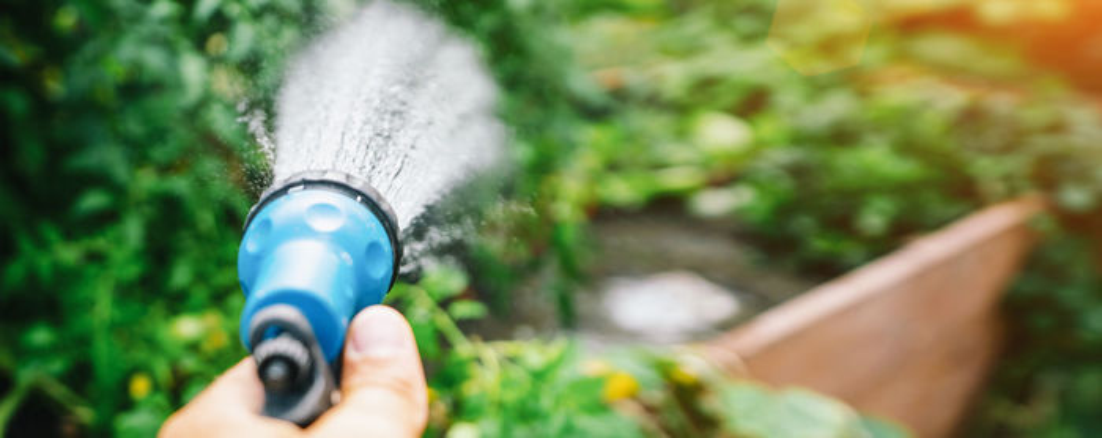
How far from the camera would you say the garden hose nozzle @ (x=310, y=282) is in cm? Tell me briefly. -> From the viewpoint of this photo, the garden hose nozzle @ (x=310, y=282) is 34.0 centimetres away.
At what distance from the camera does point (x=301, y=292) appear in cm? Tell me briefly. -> The distance between the lens and point (x=301, y=292) is 33.6 centimetres.
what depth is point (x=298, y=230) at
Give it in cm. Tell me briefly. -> Measured from the camera, point (x=298, y=230) is 35.2 centimetres away.
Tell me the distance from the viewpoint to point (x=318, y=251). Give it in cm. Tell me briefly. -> Point (x=318, y=251) sits 34.6 centimetres from the camera.
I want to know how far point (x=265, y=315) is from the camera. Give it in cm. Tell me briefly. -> The distance from the camera to point (x=265, y=315) is 33.3 centimetres.
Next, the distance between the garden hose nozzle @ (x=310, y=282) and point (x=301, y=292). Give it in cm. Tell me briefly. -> The estimated distance from point (x=301, y=292) to the garden hose nozzle @ (x=310, y=282) is 0.5 centimetres.
